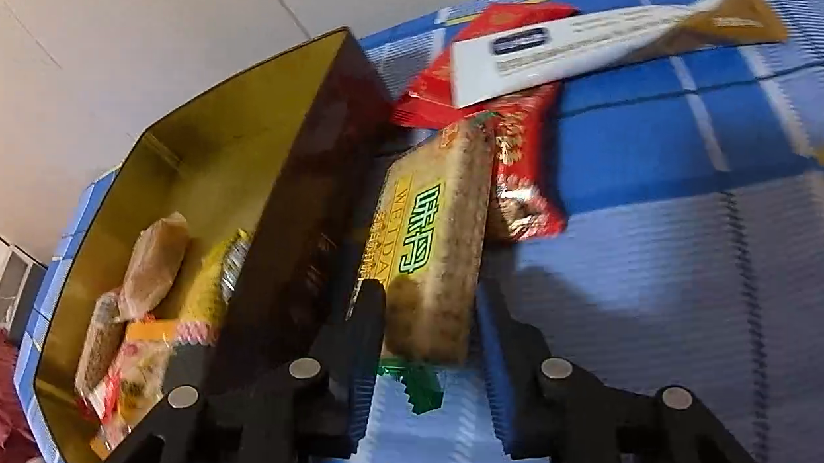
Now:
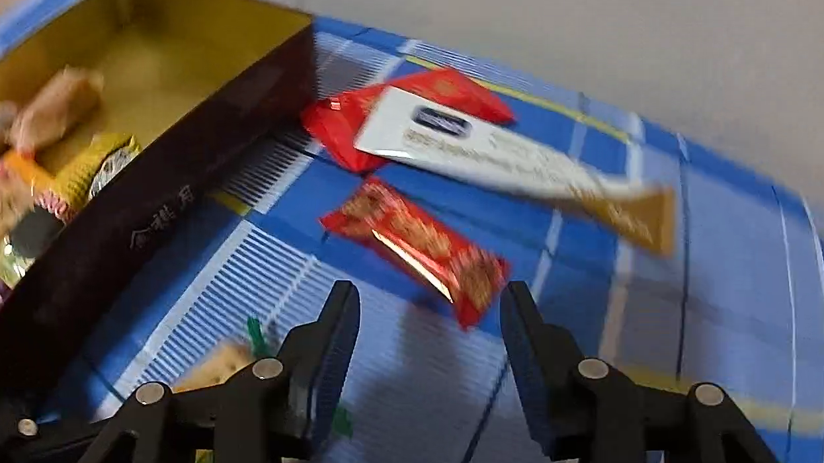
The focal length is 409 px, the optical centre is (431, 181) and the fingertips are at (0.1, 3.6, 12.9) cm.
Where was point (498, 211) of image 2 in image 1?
[624, 82]
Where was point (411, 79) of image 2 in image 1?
[466, 31]
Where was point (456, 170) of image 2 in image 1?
[564, 69]
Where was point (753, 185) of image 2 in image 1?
out of view
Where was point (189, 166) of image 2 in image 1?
[312, 219]
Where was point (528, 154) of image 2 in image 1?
[614, 20]
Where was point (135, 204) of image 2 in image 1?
[276, 280]
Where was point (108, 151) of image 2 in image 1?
[223, 253]
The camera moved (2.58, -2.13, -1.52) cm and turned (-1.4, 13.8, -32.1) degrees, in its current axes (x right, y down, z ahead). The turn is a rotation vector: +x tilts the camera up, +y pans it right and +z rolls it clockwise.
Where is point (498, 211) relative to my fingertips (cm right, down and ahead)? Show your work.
Same point in image 1: (624, 82)
Lens distortion: noticeable, but triangulation still works here
Without the rotation = (624, 82) rotated by (1.4, -13.8, 32.1) degrees = (542, 164)
Disparity in y = 164 − 211 = -47 px
Pixels from centre = 164 − 181 = -17 px
Depth = (focal length × move down − pixels from centre × move ahead) ÷ disparity = (409 × (-2.13) − (-17) × (-1.52)) ÷ (-47) = (-871.17 − 25.84) ÷ (-47) = -897.01 ÷ (-47) = 19.1 cm
Right of the camera = (x − centre x) × depth ÷ focal length = (498 − 431) × 19.1 ÷ 409 = 3.1 cm
Down from the camera = (y − centre y) × depth ÷ focal length = (211 − 181) × 19.1 ÷ 409 = 1.4 cm
From the fingertips = (right, down, depth) − fingertips = (3.1, 1.4, 19.1) − (0.1, 3.6, 12.9) = (3.0, -2.2, 6.2) cm
Would closing now pinch that exact spot? no
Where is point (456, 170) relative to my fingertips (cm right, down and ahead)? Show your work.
Same point in image 1: (564, 69)
Lens distortion: too large to triangulate
Estimated depth ≈ 19.9 cm
Right of the camera = (x − centre x) × depth ÷ focal length = (456 − 431) × 19.9 ÷ 409 = 1.2 cm
Down from the camera = (y − centre y) × depth ÷ focal length = (170 − 181) × 19.9 ÷ 409 = -0.5 cm
From the fingertips = (right, down, depth) − fingertips = (1.2, -0.5, 19.9) − (0.1, 3.6, 12.9) = (1.1, -4.1, 7.0) cm
Would closing now pinch that exact spot? no
